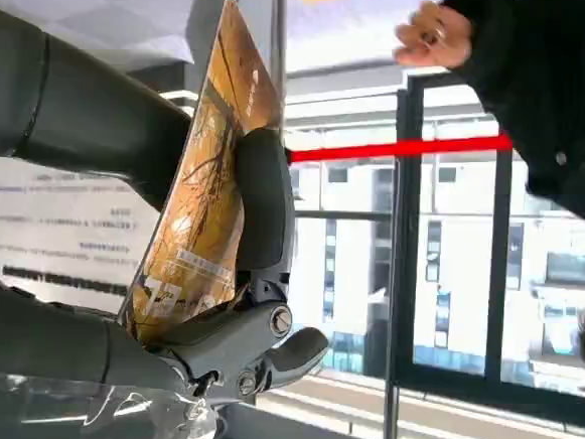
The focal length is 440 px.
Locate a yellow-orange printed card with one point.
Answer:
(207,201)

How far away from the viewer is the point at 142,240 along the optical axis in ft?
11.06

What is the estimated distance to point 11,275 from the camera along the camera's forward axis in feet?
13.41

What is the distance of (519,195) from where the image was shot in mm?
3288

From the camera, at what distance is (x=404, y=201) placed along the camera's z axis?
3516mm
